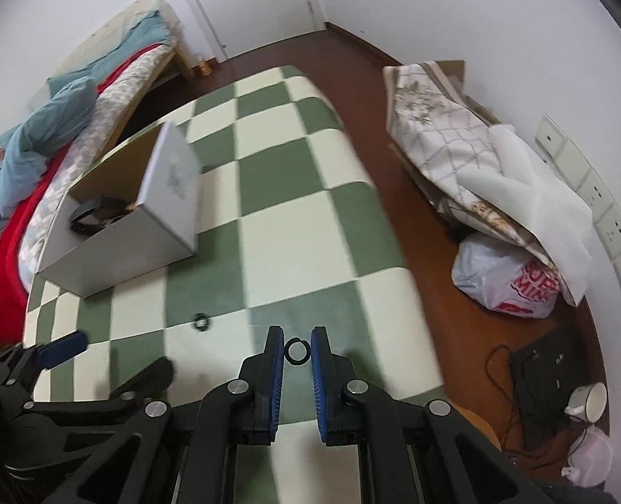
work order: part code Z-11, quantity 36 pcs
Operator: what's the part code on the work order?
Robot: the part code is Z-11.
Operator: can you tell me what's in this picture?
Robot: a black gripper holds a small dark ring over a green and white checkered table with a box on it, with a sofa or bed on the left and bags on the floor to the right.
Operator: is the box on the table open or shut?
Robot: open
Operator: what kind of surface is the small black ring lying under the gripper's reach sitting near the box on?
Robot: a green and white checkered tabletop
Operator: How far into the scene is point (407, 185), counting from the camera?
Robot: approximately 30.5 inches
